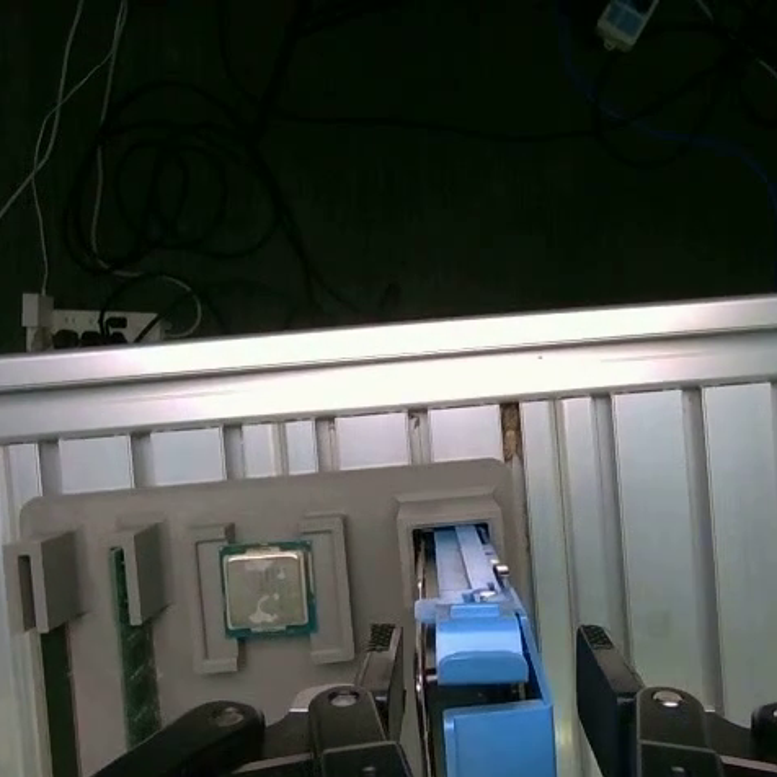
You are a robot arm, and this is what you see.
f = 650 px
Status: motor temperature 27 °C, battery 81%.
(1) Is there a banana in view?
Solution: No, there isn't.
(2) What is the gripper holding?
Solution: The gripper isn't clearly holding anything; its open jaws are on either side of a blue part.
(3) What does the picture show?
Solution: Black gripper jaws reach over a grey holder with a chip, green boards and a blue part, on a ridged metal surface with cables on the dark floor beyond.
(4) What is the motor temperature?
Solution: 27 °C
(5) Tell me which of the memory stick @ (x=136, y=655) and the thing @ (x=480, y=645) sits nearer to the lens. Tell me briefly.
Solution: The thing @ (x=480, y=645) is closest.
